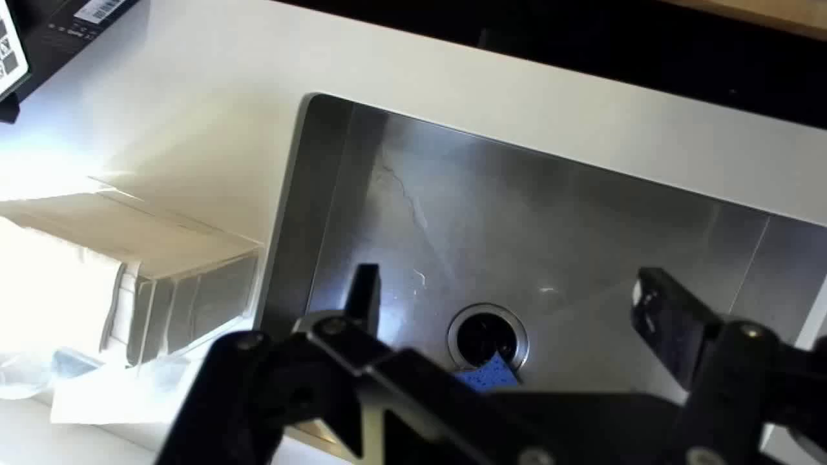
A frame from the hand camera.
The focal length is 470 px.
[INFO] width of the round drain: 11.5 cm
